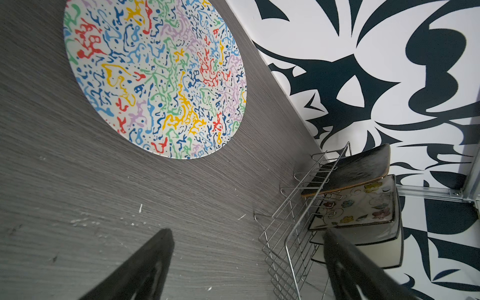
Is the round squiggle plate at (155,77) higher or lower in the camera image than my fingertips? Higher.
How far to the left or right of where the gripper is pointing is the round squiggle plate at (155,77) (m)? Left by 0.119m.
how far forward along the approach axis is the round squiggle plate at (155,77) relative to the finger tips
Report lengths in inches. 7.1in.
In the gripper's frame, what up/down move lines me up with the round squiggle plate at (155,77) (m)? Up by 0.061m.
